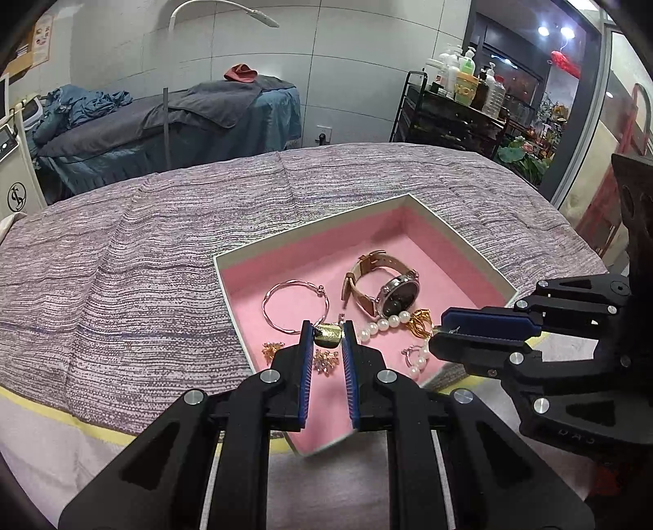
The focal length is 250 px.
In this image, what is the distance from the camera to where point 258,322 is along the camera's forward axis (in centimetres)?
19.2

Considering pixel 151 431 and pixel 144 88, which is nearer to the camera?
pixel 151 431

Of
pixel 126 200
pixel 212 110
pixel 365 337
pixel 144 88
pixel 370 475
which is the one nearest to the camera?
pixel 370 475

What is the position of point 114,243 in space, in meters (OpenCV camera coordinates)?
(-0.249, -0.024, 0.217)

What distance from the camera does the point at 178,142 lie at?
2.038 ft

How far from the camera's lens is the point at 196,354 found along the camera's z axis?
165 millimetres

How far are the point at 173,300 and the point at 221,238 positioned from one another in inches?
3.41

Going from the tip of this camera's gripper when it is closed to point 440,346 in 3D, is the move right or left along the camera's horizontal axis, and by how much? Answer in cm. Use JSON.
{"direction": "right", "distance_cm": 6.0}

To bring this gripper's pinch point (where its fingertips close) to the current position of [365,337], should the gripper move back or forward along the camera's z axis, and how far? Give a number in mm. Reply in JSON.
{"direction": "forward", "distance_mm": 55}

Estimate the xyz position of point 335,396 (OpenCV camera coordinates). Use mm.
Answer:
(7, 93, 157)

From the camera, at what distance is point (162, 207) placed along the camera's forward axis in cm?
27.2

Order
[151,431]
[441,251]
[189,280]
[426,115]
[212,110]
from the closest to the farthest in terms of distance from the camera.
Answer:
1. [151,431]
2. [189,280]
3. [441,251]
4. [212,110]
5. [426,115]

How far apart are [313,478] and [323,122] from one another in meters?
1.433

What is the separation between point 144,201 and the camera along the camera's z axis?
281 millimetres

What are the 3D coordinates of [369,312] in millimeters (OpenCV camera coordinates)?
(35, 39, 196)

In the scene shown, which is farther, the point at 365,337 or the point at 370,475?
the point at 365,337

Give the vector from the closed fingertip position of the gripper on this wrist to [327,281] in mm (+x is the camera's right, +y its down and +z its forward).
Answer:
(1, -19, 93)

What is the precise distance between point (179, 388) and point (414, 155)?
1.579 feet

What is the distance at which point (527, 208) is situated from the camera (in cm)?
37.6

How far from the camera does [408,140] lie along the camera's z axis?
791 mm

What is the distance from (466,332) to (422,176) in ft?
0.984

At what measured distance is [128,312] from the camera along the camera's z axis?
0.557ft

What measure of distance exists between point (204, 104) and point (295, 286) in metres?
0.711

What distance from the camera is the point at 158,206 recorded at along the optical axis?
271mm

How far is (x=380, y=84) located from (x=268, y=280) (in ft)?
4.189

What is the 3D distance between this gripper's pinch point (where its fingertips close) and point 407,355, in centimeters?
8.8

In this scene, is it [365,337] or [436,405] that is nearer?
[436,405]
